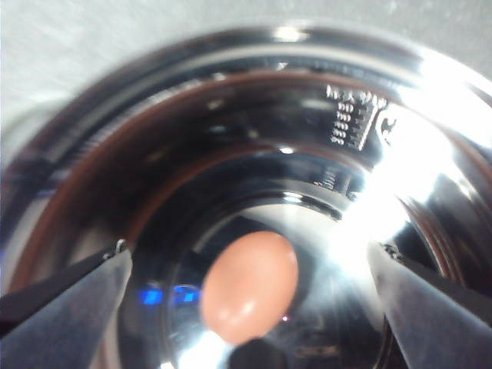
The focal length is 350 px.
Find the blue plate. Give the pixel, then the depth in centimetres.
I can't tell, because I don't see any blue plate.
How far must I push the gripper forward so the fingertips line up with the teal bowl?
I can't find the teal bowl in this picture.
